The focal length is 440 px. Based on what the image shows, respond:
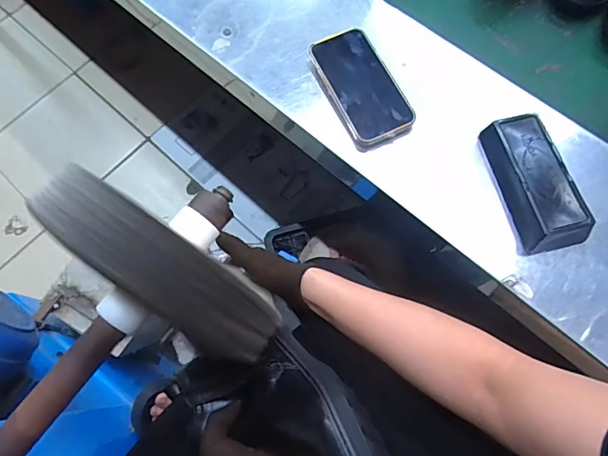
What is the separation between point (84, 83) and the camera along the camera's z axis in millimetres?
1523

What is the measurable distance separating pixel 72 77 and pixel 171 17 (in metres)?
1.112

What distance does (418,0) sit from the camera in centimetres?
63.7

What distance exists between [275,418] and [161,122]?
1.246 m

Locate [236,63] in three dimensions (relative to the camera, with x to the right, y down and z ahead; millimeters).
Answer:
(-93, -228, 610)

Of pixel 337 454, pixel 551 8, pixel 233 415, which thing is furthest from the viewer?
pixel 551 8

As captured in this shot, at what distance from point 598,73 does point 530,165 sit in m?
0.228

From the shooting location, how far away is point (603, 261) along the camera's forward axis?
1.582 feet

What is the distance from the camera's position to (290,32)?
2.044 feet

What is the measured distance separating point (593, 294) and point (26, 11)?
6.534 ft

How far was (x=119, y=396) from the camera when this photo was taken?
87.3 centimetres

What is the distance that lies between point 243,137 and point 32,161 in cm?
66.6

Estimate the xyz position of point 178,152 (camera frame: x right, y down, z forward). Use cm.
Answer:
(-40.2, -24.3, 141.1)

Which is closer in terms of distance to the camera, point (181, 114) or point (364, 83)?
point (364, 83)

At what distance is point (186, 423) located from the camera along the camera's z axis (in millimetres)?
450

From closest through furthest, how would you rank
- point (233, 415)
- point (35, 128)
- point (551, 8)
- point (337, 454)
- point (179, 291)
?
point (179, 291), point (337, 454), point (233, 415), point (551, 8), point (35, 128)

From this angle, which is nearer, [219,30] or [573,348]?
[573,348]

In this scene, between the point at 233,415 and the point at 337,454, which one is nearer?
the point at 337,454

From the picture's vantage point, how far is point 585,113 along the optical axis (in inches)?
22.71

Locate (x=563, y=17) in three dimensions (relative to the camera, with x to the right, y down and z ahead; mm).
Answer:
(365, -297, 620)

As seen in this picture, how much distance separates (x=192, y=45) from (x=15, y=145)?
1133 mm

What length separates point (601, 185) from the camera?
505 mm

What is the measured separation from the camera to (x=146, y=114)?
4.825 feet
